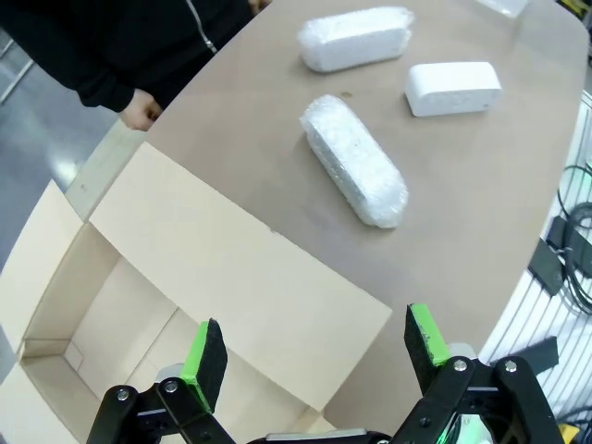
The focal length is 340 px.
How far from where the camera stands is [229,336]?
30.9 cm

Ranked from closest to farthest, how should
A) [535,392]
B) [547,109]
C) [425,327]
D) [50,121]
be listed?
[535,392] → [425,327] → [547,109] → [50,121]

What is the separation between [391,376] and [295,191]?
0.898 feet

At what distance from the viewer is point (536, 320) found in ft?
1.61

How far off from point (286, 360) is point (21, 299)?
379 millimetres

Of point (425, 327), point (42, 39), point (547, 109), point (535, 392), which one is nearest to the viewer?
point (535, 392)

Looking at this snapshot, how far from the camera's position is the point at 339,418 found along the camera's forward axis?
374mm

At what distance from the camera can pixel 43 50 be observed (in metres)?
0.37

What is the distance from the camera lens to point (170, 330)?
1.380 ft

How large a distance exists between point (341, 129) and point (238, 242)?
177mm

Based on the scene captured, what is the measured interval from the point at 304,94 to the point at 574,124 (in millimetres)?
480

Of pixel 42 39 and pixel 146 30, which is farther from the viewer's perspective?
pixel 146 30

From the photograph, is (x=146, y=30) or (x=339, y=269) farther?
(x=146, y=30)

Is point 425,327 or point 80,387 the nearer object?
point 425,327

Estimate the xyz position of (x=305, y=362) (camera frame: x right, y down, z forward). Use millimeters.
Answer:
(10, 128, 296)

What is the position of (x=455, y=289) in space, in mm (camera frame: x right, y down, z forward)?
(207, 84, 393)

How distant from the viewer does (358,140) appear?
371mm

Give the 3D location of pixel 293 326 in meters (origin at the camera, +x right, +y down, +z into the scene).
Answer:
(-0.001, 0.095, 0.305)

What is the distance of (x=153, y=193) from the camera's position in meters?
0.35

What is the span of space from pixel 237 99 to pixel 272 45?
0.396 ft

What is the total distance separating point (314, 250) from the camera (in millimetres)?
426

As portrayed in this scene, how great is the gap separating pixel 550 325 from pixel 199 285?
618mm

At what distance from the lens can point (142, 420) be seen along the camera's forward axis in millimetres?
86
